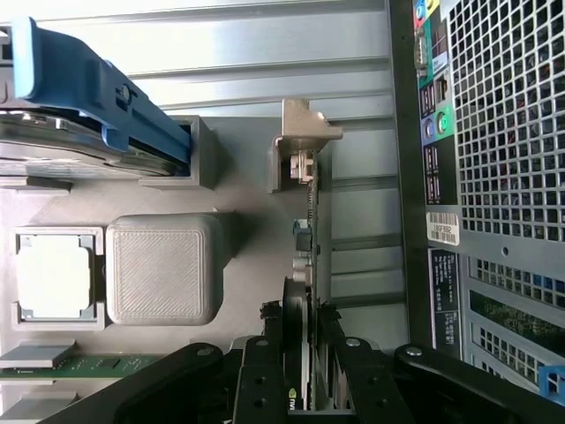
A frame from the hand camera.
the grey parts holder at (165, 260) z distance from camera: 88mm
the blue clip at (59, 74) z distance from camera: 73mm
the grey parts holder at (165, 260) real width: 29mm
